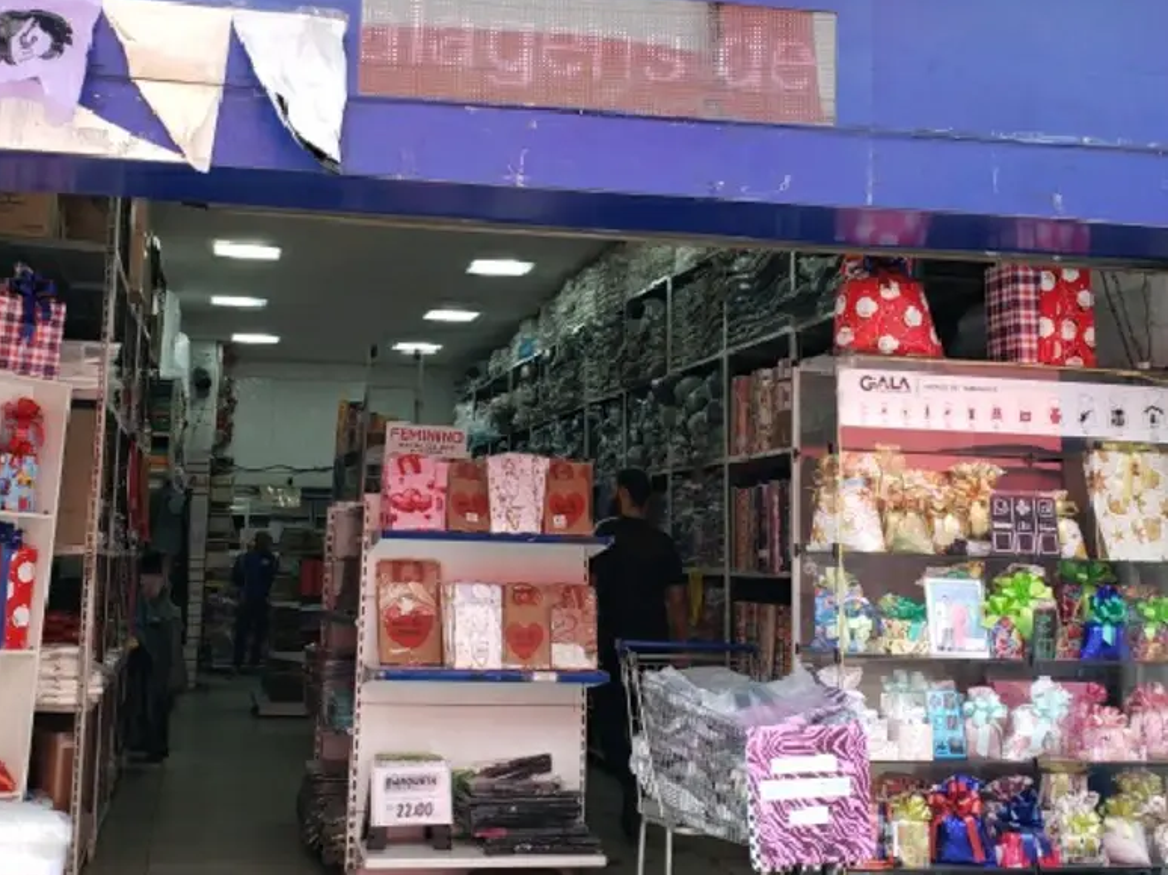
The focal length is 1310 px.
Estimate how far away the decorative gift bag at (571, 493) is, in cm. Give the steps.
Opposite edges: (570, 459), (567, 536)
Physical size: about 31.0 cm
Size in pixels = sqrt((570 - 567)^2 + (536 - 459)^2) = 77 px
Distance = focal length * physical size / size in pixels = 1310 * 31.0 / 77 = 527.4 cm
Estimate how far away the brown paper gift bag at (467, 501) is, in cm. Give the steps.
Opposite edges: (466, 459), (468, 533)
Physical size: about 27.4 cm
Size in pixels = sqrt((468 - 466)^2 + (533 - 459)^2) = 74 px
Distance = focal length * physical size / size in pixels = 1310 * 27.4 / 74 = 485.1 cm
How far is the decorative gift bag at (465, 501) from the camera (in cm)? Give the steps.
Opposite edges: (466, 459), (468, 534)
Physical size: about 29.8 cm
Size in pixels = sqrt((468 - 466)^2 + (534 - 459)^2) = 75 px
Distance = focal length * physical size / size in pixels = 1310 * 29.8 / 75 = 520.5 cm
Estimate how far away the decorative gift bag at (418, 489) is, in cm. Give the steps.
Opposite edges: (414, 454), (414, 533)
Physical size: about 28.7 cm
Size in pixels = 533 - 454 = 79 px
Distance = focal length * physical size / size in pixels = 1310 * 28.7 / 79 = 475.9 cm
